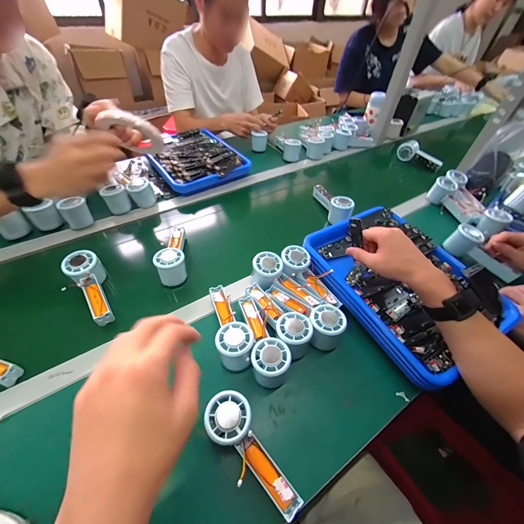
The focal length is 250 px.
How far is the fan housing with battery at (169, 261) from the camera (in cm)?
54.1
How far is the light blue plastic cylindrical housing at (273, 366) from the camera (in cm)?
38.9
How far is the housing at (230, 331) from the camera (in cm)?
42.9
